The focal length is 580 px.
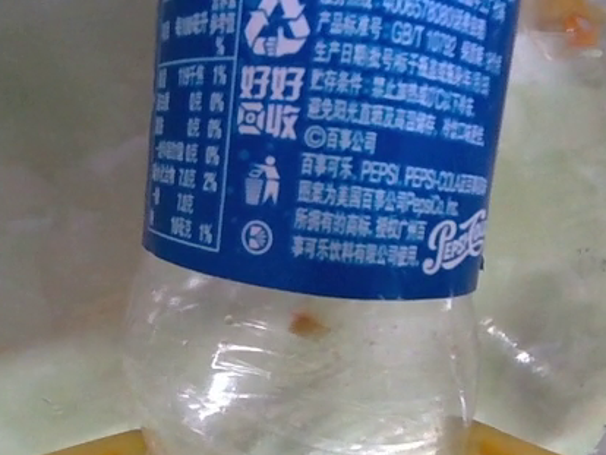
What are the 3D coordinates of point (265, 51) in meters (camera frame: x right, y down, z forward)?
(-0.004, -0.020, 0.066)

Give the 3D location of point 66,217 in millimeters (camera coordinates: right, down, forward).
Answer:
(-48, -2, 114)

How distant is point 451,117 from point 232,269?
32 mm

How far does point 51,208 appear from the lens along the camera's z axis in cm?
11.4

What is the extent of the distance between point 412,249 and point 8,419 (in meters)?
0.095

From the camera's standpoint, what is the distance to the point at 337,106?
0.065m

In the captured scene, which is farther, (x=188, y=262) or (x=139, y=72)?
(x=139, y=72)

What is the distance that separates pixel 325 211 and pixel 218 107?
1.8 centimetres

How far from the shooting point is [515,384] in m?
0.142

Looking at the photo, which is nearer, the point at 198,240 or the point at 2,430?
the point at 198,240

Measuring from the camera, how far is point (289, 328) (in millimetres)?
75

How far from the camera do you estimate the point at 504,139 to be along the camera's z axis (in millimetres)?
133

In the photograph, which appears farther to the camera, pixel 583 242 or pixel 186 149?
pixel 583 242

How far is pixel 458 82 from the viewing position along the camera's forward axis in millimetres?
68

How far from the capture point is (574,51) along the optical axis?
13.3cm

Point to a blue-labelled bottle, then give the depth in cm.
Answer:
[327, 110], 6.5 cm

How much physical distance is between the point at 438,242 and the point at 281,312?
2.2cm

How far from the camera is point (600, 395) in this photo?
0.148m
